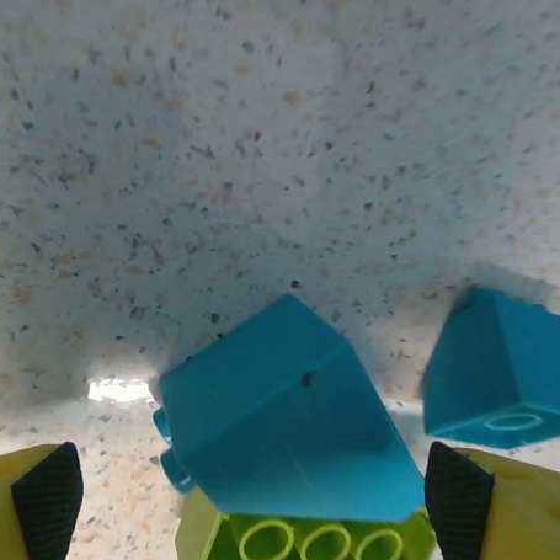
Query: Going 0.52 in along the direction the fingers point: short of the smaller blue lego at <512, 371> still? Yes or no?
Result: Yes.
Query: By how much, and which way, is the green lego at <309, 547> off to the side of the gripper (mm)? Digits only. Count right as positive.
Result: 14
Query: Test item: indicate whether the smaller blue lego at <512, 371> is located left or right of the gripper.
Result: right
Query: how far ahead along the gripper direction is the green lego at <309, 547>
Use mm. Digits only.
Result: 8
